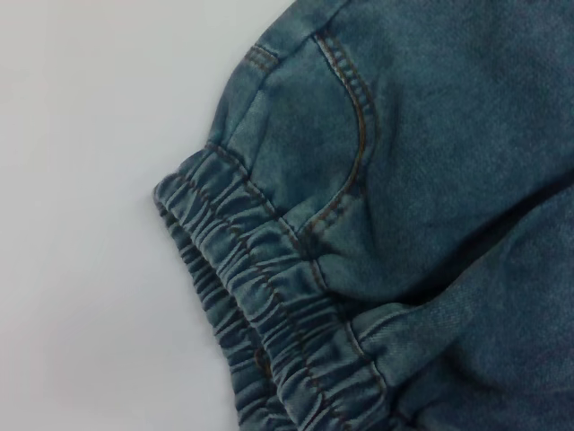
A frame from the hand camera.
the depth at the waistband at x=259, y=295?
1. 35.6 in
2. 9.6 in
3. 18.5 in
2
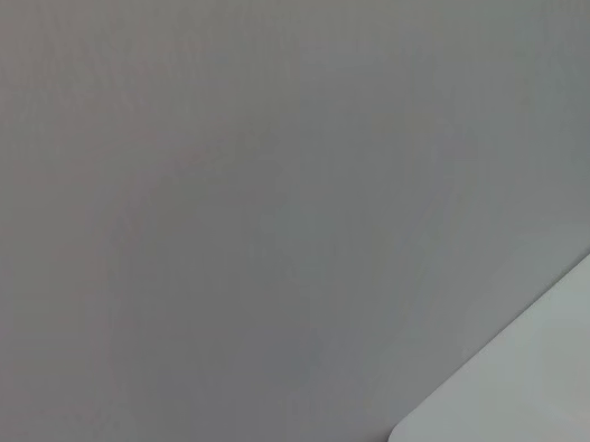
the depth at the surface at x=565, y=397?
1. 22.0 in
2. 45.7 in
1
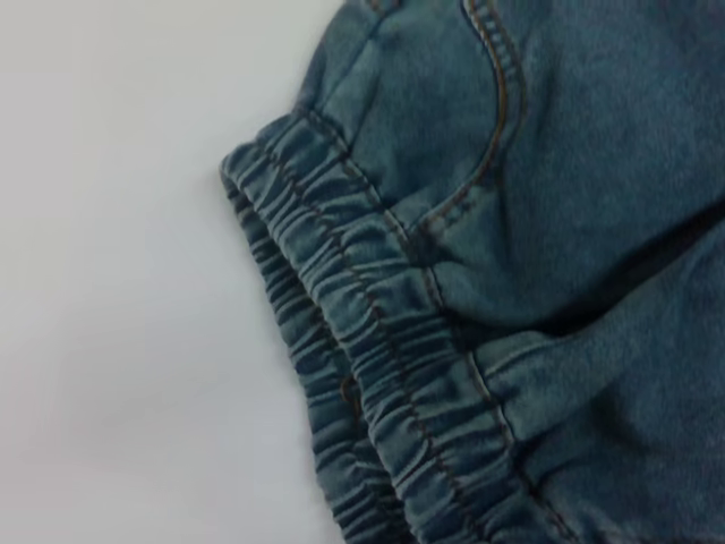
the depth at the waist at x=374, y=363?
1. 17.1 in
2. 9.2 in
2
